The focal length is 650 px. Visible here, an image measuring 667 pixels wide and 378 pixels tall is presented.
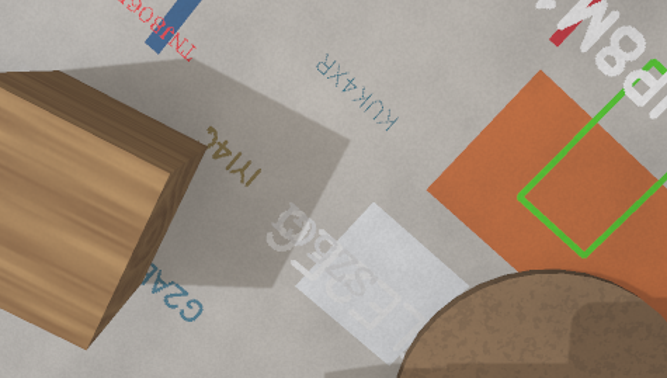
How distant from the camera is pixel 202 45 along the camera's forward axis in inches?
6.96

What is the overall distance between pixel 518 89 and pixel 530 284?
5.4 centimetres

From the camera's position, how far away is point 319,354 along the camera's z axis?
19.4cm

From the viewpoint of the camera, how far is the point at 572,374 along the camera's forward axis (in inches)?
7.56

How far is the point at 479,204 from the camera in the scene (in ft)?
0.611

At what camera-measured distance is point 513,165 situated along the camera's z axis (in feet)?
0.605

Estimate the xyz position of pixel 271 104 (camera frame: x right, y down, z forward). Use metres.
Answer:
(-0.017, -0.023, 0.180)

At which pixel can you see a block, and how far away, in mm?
(51, 200), 138 mm

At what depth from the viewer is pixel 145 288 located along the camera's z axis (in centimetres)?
19.0

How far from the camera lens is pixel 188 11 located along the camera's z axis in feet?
0.574

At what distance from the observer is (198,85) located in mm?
179

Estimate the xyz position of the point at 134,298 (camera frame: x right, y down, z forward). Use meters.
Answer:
(-0.060, 0.033, 0.190)
